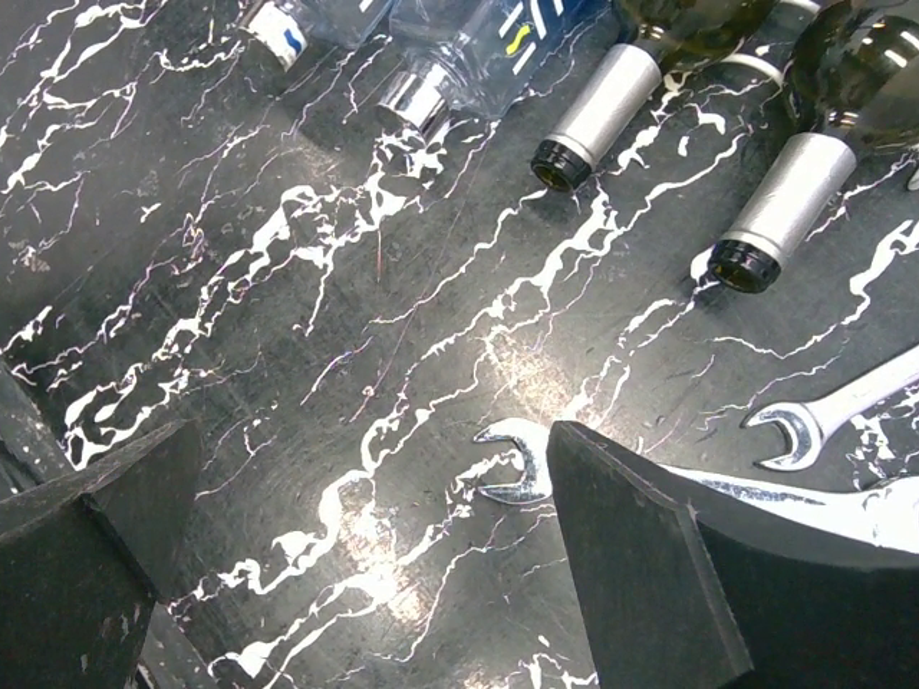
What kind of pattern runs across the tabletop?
Marble-like veins
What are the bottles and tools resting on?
A dark, flat surface
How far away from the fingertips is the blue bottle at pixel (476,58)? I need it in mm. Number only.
219
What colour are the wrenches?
The wrenches are silver.
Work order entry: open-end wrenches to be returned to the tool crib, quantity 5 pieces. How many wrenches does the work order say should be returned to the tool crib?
5 pieces
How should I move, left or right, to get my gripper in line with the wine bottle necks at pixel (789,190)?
right
